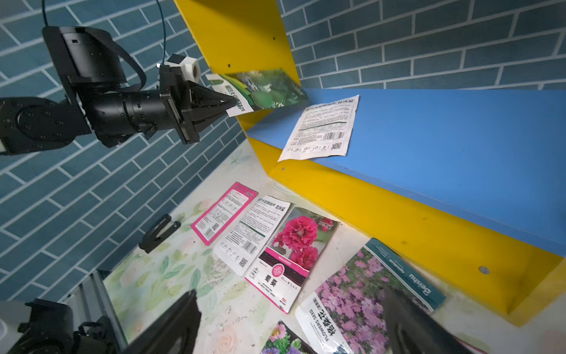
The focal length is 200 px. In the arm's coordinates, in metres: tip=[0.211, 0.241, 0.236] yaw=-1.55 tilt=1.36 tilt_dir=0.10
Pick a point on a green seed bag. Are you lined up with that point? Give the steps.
Green seed bag: pixel (263, 89)
Going straight down, the gripper lands: below the picture
Error right in the picture ~ -0.041 m
Error up in the picture ~ 0.333 m
Picture right, in the arm's axes = (cos(yaw), sin(yaw)) = (cos(-1.55), sin(-1.55)) = (0.021, -1.000)
Picture up, in the arm's axes = (-sin(yaw), cos(yaw)) = (1.000, 0.021)
Move = error right * picture right + error up * picture up = -0.041 * (0.021, -1.000) + 0.333 * (1.000, 0.021) = (0.332, 0.048) m
Target = tip + move = (0.211, 0.241) + (0.332, 0.048) = (0.543, 0.289) m
Length of the move = sqrt(0.332**2 + 0.048**2) = 0.335 m
Lined up (within 0.02 m)? 0.335 >= 0.02, so no
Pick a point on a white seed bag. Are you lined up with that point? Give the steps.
White seed bag: pixel (324, 129)
Going straight down, the gripper lands: below the picture
Error right in the picture ~ 0.042 m
Error up in the picture ~ 0.293 m
Picture right, in the arm's axes = (cos(yaw), sin(yaw)) = (cos(-1.55), sin(-1.55)) = (0.021, -1.000)
Picture up, in the arm's axes = (-sin(yaw), cos(yaw)) = (1.000, 0.021)
Move = error right * picture right + error up * picture up = 0.042 * (0.021, -1.000) + 0.293 * (1.000, 0.021) = (0.294, -0.036) m
Target = tip + move = (0.211, 0.241) + (0.294, -0.036) = (0.505, 0.205) m
Length of the move = sqrt(0.294**2 + (-0.036)**2) = 0.296 m
Lined up (within 0.02 m)? 0.296 >= 0.02, so no
